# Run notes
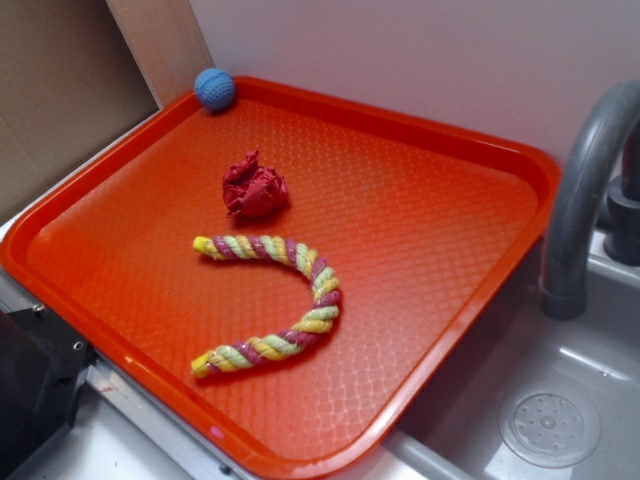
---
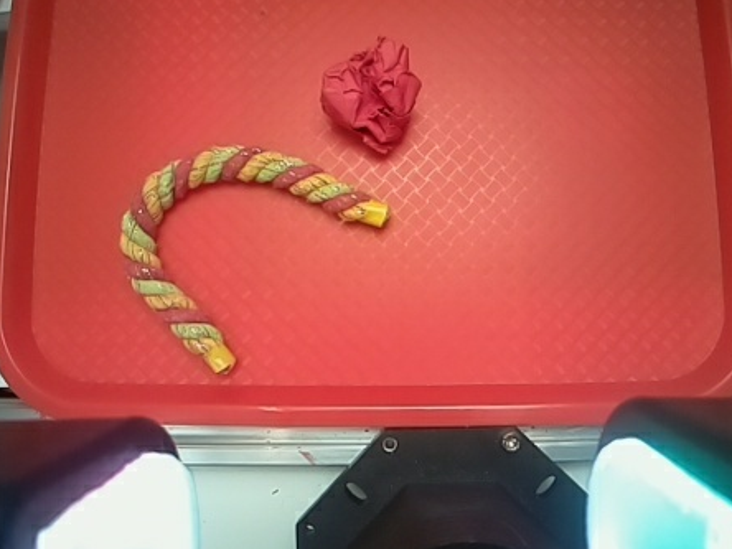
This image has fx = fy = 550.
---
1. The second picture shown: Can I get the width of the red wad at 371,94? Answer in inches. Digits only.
1.7
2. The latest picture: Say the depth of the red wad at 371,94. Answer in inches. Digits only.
10.5
